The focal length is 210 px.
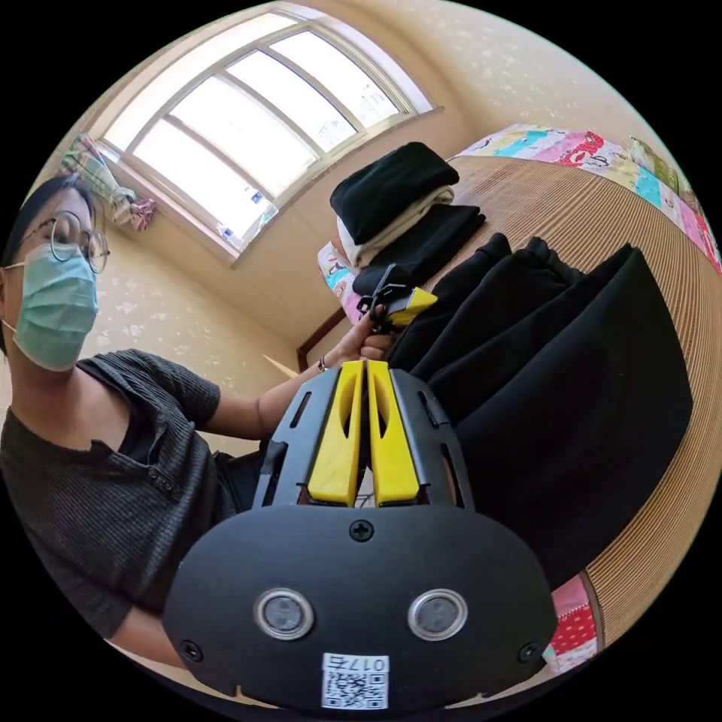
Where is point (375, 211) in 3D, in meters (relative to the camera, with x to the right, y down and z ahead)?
(0.065, -0.564, 0.631)

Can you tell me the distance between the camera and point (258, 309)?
216.5 centimetres

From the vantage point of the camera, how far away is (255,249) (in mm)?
1667

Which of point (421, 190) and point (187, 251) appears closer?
point (421, 190)

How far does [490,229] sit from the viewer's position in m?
0.471

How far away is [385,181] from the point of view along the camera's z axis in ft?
1.885

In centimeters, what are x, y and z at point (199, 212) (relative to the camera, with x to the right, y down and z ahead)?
(-146.2, -146.0, 129.9)

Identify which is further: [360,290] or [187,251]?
[187,251]

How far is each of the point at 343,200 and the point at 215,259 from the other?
1.610 m

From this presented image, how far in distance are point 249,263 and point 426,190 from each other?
5.849ft

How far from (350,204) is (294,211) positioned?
1.308m

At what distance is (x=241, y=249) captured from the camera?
1.637 meters

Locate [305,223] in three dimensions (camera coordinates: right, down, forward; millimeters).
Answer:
(-479, -1354, 1658)

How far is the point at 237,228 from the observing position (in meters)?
1.557

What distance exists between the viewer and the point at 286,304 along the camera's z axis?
7.402ft

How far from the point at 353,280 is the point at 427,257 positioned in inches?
12.53

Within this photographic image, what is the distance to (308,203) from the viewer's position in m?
1.526

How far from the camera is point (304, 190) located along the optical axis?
1.434 m

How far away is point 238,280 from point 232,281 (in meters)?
0.065

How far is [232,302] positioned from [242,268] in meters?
0.403
